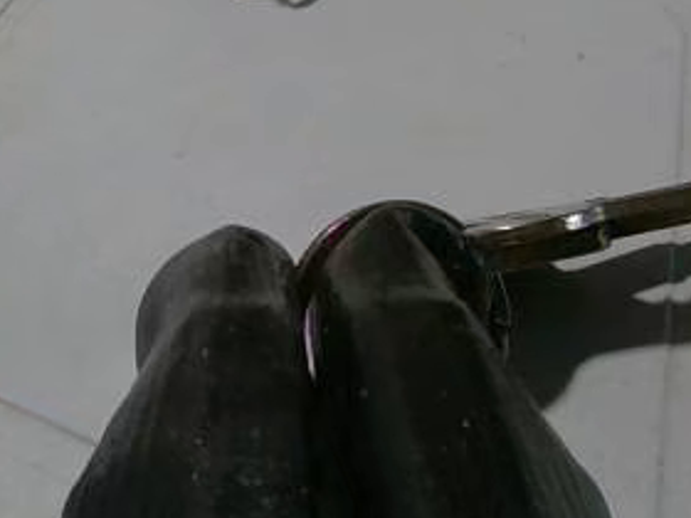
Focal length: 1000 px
Q: ok so pixel <625, 408> and pixel <339, 307>, which one is further away from the camera in this shot
A: pixel <625, 408>
Q: What's the camera's distance to pixel <285, 457>?
A: 66 millimeters
Q: farther from camera: pixel <201, 314> or pixel <154, 201>?
A: pixel <154, 201>
